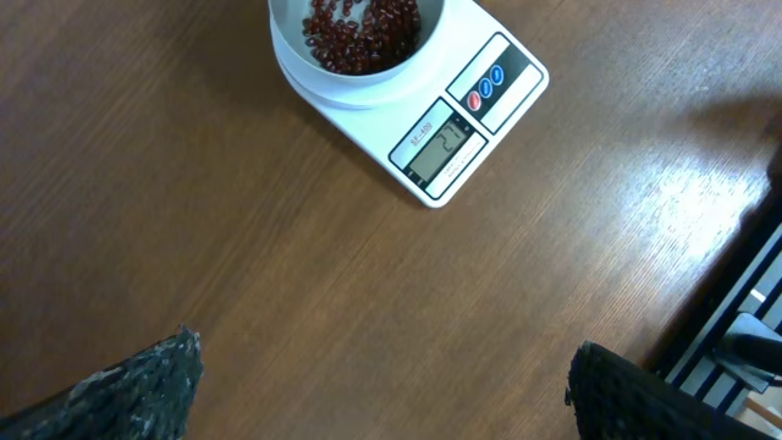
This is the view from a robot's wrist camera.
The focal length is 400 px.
**how far forward must the claw go to be level with the display at (x=446, y=141)**
Around 25.3 centimeters.

**How far is the scale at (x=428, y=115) from where the picture was taken?**
Around 32.7 centimeters.

**Give the two-axis move, ignoring depth, that centers the gripper on the scale.**
3.0 centimeters to the right / 0.6 centimeters up.

